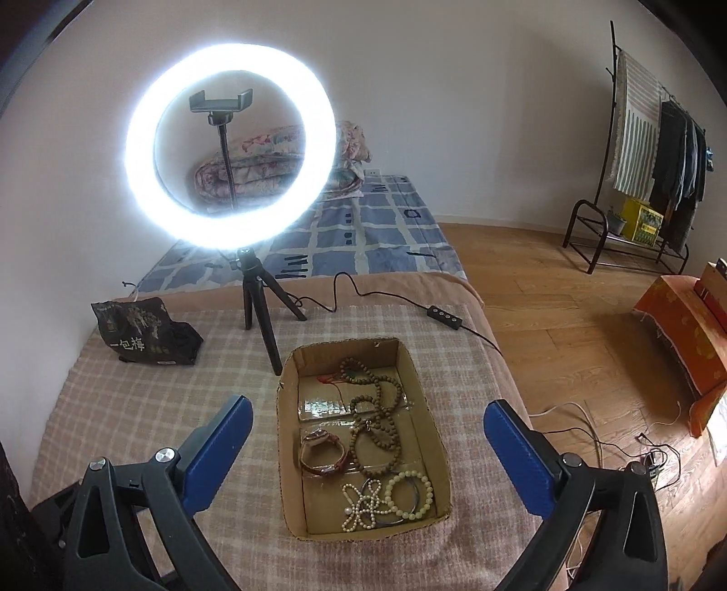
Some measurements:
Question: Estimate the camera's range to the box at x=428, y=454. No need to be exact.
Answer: 305 mm.

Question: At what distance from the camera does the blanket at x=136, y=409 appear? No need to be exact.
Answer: 354 mm.

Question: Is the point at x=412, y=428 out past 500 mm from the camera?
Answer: No.

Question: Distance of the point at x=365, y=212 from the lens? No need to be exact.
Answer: 975 mm.

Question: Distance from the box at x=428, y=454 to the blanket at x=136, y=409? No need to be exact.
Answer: 487 mm.

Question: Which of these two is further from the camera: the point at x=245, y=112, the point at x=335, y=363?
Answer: The point at x=245, y=112.

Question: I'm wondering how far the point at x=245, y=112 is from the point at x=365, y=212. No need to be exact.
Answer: 999 mm.

